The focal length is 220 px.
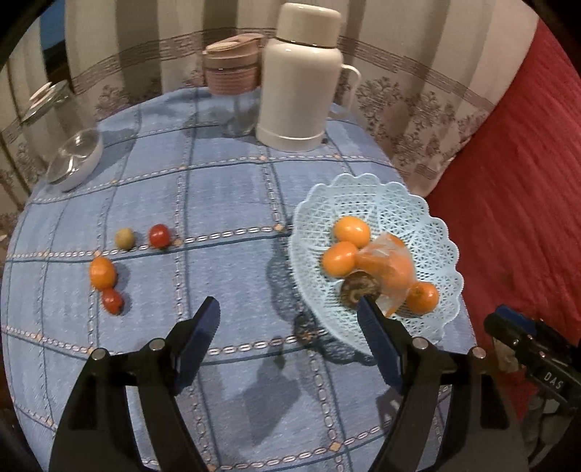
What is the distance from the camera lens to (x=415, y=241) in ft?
0.887

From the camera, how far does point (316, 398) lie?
0.179 m

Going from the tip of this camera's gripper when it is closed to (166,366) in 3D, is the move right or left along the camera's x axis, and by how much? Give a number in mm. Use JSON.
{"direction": "left", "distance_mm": 45}

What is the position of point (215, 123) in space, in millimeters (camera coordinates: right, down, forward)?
(-139, -222, 374)

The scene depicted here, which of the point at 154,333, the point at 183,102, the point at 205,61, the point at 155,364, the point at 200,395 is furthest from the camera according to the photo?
the point at 183,102

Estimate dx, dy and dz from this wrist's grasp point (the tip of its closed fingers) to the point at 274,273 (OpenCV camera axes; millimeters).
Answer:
(-15, 3, 113)

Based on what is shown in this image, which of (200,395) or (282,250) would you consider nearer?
(200,395)

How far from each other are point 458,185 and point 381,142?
47.3 centimetres

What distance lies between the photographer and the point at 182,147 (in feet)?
1.080

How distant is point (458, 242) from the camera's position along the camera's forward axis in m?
0.806

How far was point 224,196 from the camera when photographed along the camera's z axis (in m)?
0.284

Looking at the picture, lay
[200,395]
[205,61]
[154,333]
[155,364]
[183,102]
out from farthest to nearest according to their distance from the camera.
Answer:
1. [183,102]
2. [205,61]
3. [154,333]
4. [200,395]
5. [155,364]

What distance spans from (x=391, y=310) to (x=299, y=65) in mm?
319

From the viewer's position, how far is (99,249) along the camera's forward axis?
0.728 feet

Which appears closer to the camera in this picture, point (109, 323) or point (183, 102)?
point (109, 323)

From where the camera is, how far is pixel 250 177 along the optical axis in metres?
0.306

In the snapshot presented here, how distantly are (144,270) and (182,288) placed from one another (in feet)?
0.186

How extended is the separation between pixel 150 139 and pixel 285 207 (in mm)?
299

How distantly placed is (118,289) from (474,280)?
3.731 ft

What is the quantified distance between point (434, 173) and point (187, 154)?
36.87 inches

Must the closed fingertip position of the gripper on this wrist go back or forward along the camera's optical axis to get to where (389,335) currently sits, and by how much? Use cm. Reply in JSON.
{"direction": "back", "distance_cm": 5.1}

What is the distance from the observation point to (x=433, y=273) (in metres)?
0.244

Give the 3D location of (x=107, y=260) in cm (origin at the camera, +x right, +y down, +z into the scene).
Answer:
(-20.8, 2.4, 19.4)

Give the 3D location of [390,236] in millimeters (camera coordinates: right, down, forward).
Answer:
(116, -3, 235)

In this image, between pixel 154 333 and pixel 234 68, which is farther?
pixel 234 68

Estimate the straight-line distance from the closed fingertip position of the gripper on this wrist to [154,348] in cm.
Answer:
8.1

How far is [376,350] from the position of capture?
8.7cm
